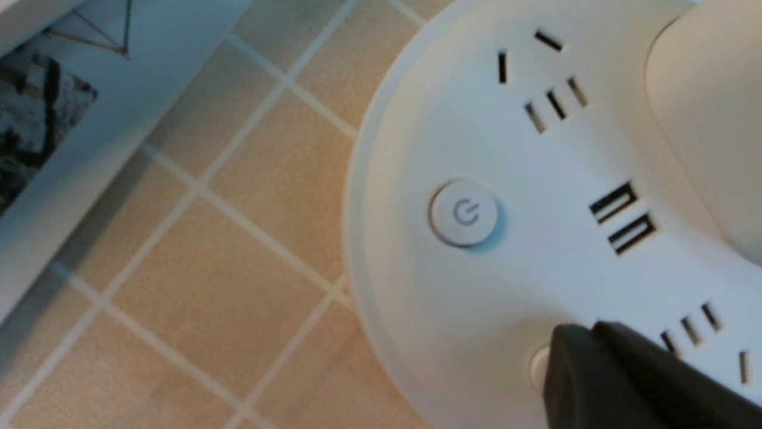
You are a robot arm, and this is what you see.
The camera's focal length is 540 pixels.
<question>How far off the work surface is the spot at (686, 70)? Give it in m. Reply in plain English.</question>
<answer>Measured up from the work surface, the spot at (686, 70) is at 0.047m.</answer>
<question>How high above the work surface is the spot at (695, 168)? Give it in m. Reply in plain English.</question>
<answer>The spot at (695, 168) is 0.038m above the work surface.</answer>
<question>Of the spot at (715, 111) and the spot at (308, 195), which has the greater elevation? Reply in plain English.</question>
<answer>Of the spot at (715, 111) and the spot at (308, 195), the spot at (715, 111) is higher.</answer>
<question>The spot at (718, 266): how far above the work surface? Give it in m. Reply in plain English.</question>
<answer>The spot at (718, 266) is 0.034m above the work surface.</answer>
